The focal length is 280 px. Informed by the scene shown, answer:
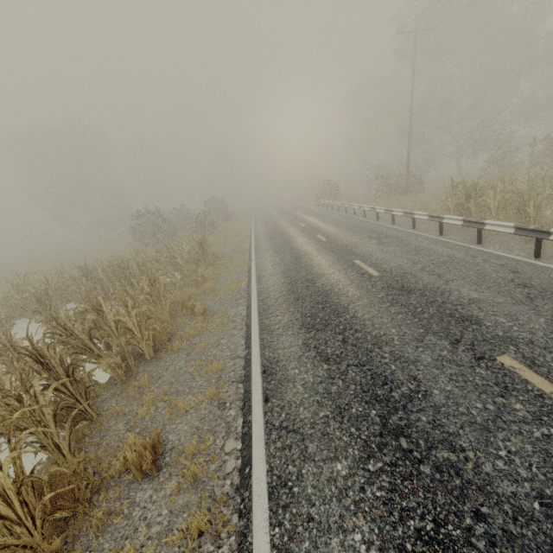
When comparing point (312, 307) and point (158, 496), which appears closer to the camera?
point (158, 496)

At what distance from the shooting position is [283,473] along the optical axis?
10.3 ft

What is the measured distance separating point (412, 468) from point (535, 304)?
4.32 metres

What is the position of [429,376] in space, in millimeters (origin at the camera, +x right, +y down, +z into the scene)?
(2173, 1422, 3939)

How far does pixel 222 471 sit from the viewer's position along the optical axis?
345 cm

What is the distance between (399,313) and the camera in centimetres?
571

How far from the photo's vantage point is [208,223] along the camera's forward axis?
2680 cm

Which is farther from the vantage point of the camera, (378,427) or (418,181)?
(418,181)

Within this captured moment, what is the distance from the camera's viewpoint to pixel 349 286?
298 inches

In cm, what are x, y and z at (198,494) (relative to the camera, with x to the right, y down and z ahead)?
(-93, 258, 327)

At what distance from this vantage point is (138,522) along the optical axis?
3111 mm

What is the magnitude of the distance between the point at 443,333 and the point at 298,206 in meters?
32.9

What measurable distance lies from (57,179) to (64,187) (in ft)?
4.94

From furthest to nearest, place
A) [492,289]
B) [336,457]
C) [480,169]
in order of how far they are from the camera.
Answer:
[480,169], [492,289], [336,457]

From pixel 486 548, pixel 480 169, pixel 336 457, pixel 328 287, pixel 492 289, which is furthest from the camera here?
pixel 480 169

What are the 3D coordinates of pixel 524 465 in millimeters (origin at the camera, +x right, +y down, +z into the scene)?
(2366, 1804, 2643)

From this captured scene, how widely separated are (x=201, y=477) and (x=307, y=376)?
2.00 metres

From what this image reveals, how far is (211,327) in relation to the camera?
7453mm

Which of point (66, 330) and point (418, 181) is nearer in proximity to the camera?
point (66, 330)

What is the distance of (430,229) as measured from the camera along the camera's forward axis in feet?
41.7

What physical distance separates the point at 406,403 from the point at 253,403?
2181 mm
